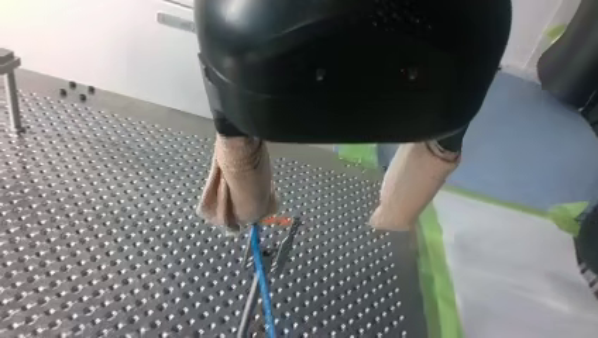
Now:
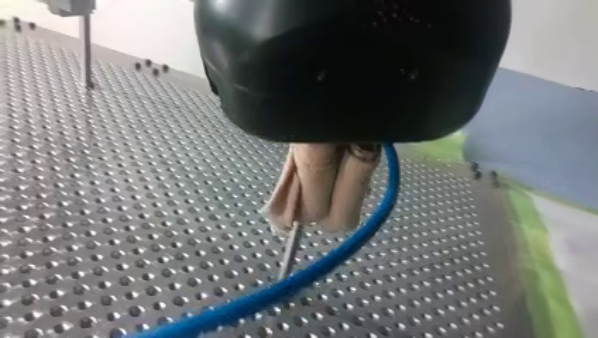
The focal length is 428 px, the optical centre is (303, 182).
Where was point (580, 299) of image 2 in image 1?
[463, 295]
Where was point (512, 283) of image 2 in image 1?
[414, 292]
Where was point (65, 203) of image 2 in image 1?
[40, 288]
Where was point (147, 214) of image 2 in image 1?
[115, 285]
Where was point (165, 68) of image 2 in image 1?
[91, 89]
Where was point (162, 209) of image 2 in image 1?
[127, 276]
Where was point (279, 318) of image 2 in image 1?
out of view
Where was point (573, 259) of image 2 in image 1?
[460, 256]
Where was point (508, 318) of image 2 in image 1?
[410, 327]
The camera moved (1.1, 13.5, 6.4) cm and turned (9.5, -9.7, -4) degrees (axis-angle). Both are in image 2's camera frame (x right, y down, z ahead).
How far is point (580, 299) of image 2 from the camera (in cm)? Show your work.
Same point in image 1: (463, 295)
Lens distortion: small
With the camera's turn undone = (463, 295) rotated by (-9.5, 9.7, 4) degrees = (554, 405)
Parallax in y = 405 − 299 = 106 px
Pixels from centre = 405 − 182 = 223 px
Depth = (focal length × move down − pixels from centre × move ahead) / parallax = (428 × 13.5 − 223 × 6.4) / 106 = (5778 − 1427.2) / 106 = 4350.8 / 106 = 41.0 cm
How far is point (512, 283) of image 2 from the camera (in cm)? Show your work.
Same point in image 1: (414, 292)
Lens distortion: small
With the camera's turn undone = (414, 292) rotated by (-9.5, 9.7, 4) degrees = (494, 393)
Parallax in y = 393 − 283 = 110 px
Pixels from centre = 393 − 182 = 211 px
Depth = (focal length × move down − pixels from centre × move ahead) / parallax = (428 × 13.5 − 211 × 6.4) / 110 = (5778 − 1350.4) / 110 = 4427.6 / 110 = 40.3 cm
